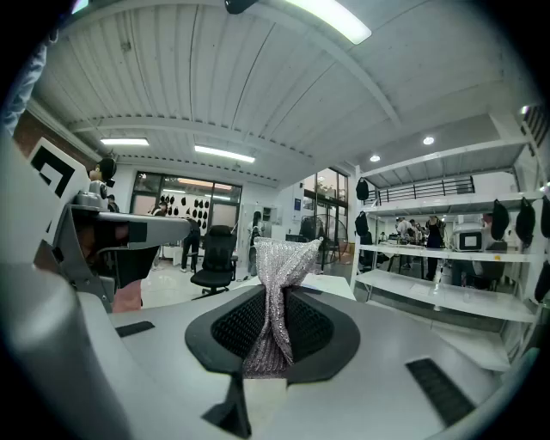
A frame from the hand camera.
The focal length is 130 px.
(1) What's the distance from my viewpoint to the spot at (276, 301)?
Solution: 0.09 m.
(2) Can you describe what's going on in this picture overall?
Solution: This is a wide, fisheye view of a bright indoor workspace with a white ribbed ceiling and strip lights. White shelving stands on the right, an office chair sits near the middle, and a few people can be seen further back. In the foreground, a gripper is holding something up in front of the camera.
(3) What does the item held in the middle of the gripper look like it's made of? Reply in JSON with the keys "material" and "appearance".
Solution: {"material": "fabric or a similar soft, flexible material", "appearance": "silvery grey and sparkly"}
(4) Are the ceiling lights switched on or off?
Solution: The ceiling lights are switched on.
